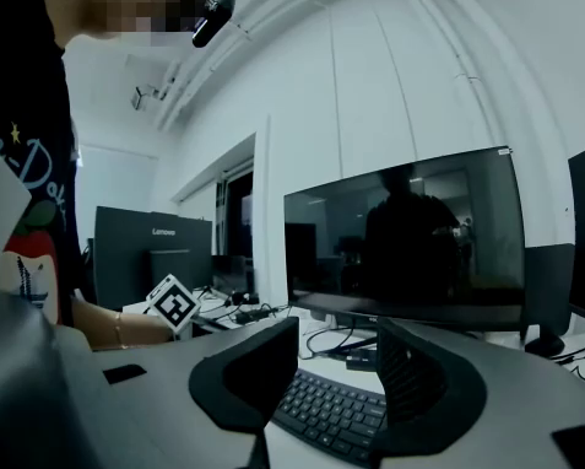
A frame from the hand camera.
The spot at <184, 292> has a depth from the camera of 30 cm.
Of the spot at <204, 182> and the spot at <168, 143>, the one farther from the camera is the spot at <168, 143>.
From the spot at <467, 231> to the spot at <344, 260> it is 29 cm.
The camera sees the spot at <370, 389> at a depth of 29 cm.
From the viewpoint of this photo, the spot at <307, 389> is 30 cm away.
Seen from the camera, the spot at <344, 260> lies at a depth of 45 cm.
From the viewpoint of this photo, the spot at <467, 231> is 25 cm away.
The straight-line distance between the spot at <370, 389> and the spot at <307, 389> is 13 cm.
